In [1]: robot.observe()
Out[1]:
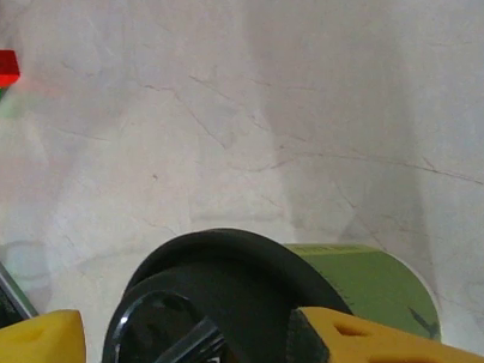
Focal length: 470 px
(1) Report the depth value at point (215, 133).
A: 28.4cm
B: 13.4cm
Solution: A
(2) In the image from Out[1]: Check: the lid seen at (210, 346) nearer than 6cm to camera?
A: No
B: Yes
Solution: A
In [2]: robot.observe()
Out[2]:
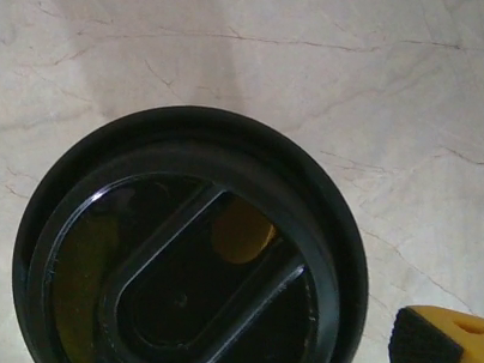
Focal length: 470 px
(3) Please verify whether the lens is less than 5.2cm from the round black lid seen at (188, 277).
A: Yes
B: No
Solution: B
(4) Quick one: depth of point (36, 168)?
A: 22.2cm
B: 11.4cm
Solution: A
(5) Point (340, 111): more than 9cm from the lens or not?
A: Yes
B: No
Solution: A
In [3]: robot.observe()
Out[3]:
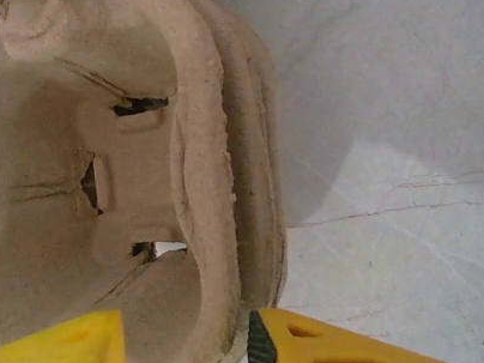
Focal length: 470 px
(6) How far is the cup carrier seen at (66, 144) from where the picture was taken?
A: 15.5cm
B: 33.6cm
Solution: A
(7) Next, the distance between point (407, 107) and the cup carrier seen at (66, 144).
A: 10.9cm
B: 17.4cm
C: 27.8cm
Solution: A
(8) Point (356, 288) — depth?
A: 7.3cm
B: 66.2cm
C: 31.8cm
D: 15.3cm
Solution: D
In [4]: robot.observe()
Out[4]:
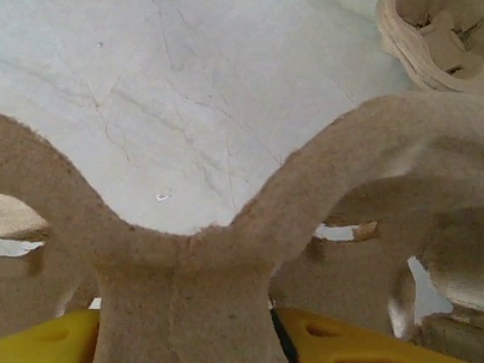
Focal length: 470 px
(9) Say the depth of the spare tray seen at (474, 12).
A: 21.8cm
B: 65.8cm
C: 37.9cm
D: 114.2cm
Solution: C
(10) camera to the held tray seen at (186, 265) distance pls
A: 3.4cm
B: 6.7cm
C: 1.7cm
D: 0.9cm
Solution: B
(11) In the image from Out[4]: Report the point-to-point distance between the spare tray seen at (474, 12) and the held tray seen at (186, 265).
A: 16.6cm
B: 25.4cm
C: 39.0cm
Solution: C
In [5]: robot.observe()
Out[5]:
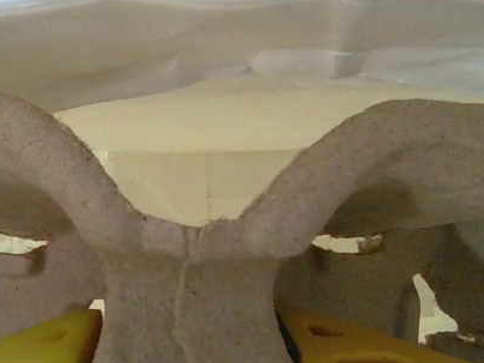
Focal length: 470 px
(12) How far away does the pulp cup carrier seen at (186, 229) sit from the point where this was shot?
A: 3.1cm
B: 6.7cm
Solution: B
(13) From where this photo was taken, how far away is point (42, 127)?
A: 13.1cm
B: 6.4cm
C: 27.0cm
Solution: B
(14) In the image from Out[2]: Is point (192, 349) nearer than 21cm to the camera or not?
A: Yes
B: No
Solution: A
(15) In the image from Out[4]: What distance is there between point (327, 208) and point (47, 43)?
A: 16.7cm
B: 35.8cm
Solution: B
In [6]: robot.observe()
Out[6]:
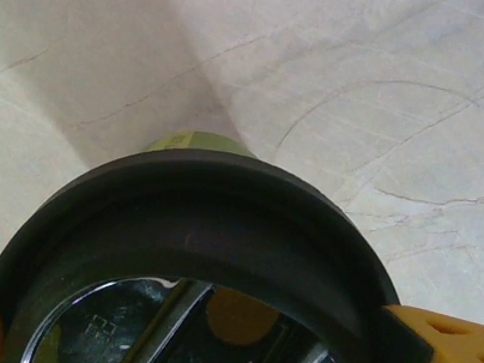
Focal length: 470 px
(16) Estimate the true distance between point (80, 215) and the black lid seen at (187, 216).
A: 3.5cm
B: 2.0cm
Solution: B
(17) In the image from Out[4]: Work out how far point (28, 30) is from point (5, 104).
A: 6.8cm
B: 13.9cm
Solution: A
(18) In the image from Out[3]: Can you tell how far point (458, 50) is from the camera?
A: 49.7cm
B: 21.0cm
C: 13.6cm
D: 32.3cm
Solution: C
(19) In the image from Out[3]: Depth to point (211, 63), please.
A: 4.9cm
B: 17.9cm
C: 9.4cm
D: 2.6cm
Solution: C
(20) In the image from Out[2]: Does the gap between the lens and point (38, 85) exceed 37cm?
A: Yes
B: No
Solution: B
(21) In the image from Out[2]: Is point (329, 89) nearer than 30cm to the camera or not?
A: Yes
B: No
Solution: A
